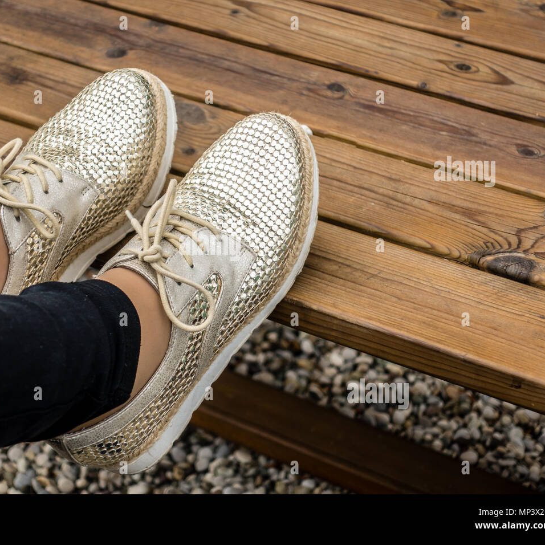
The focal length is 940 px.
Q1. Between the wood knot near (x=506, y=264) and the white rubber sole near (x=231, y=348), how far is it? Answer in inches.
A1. 7 inches

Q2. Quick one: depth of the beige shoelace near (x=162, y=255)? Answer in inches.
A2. 21 inches

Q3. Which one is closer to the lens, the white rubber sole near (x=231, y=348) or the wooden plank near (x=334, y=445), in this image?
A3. the white rubber sole

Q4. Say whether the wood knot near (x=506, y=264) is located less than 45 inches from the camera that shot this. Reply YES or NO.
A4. YES

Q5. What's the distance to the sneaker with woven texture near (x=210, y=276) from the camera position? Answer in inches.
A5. 22 inches

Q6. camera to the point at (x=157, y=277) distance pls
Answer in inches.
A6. 21 inches

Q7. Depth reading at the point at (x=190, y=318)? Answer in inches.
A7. 21 inches

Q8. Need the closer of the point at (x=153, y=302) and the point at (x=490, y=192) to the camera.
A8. the point at (x=153, y=302)

